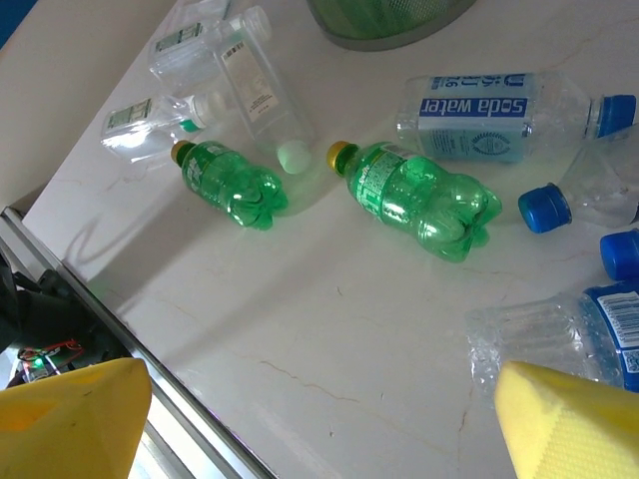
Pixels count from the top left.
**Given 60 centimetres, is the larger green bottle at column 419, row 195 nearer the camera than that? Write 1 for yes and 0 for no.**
1

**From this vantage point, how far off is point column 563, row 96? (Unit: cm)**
~27.5 centimetres

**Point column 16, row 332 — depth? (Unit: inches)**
~15.3 inches

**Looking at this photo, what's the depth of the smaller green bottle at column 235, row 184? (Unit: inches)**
~14.4 inches

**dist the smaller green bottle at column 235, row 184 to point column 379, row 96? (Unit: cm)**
~17.5 centimetres

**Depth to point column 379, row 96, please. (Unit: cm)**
~40.4 centimetres

